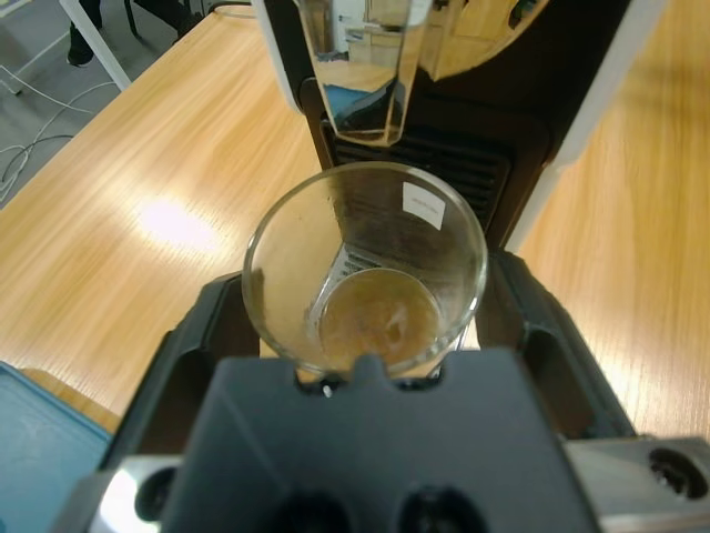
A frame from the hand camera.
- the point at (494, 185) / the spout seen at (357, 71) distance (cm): 6.9
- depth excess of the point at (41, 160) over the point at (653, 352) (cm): 135.0
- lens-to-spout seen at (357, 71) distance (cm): 6.6
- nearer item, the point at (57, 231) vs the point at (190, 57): point at (57, 231)
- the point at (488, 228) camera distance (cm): 13.7
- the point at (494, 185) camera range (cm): 11.6
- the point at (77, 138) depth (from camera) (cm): 31.7
